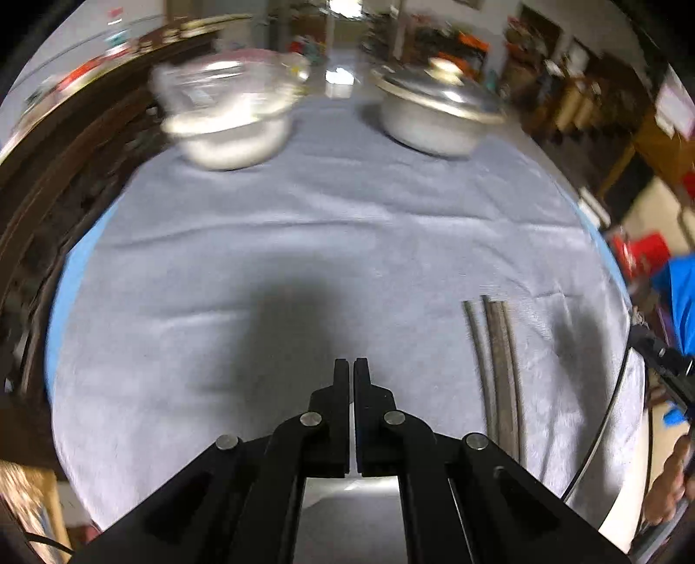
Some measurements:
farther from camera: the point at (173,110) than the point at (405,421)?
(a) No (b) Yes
b
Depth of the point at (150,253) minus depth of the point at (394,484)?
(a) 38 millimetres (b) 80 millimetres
b
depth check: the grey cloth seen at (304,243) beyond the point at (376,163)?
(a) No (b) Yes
a
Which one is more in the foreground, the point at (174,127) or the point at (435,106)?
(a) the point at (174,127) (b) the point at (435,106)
a
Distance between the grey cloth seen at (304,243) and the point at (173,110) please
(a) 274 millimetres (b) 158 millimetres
a
